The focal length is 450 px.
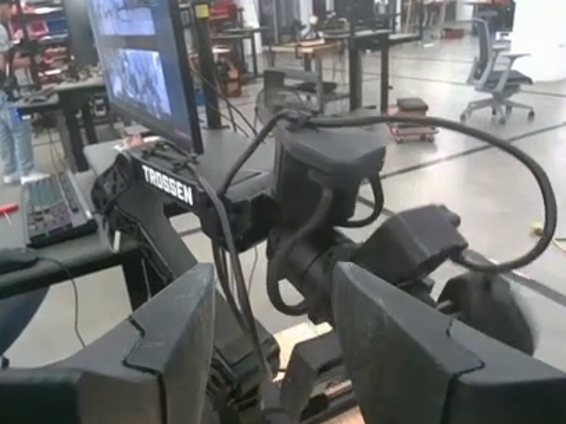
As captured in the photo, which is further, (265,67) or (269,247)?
(265,67)

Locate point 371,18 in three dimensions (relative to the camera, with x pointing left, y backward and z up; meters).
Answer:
(-0.850, -4.485, 1.898)

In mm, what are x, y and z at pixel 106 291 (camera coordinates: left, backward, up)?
(942, -2315, -425)

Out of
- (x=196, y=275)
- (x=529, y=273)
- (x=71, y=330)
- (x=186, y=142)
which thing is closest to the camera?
(x=196, y=275)

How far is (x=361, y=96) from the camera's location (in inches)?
192.27

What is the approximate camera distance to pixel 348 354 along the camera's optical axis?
98mm

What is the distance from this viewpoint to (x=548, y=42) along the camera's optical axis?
5138mm

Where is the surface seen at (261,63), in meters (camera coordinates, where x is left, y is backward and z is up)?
(0.268, -5.340, 1.779)

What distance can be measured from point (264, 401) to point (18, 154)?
348.9 centimetres

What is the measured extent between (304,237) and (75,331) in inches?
78.85

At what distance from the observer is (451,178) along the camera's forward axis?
11.250ft

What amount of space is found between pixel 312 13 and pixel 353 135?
5150 mm

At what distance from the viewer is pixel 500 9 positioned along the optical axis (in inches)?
204.01

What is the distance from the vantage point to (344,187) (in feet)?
1.054

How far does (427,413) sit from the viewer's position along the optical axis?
69mm

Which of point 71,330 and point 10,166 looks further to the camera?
point 10,166

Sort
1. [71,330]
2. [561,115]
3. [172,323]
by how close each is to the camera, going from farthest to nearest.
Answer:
[561,115]
[71,330]
[172,323]

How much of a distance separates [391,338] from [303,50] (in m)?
5.161

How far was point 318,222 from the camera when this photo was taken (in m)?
0.339

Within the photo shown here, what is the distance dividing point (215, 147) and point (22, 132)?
9.033 ft

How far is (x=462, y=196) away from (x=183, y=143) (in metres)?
2.693

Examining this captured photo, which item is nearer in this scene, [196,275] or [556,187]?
[196,275]

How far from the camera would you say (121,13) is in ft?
3.083
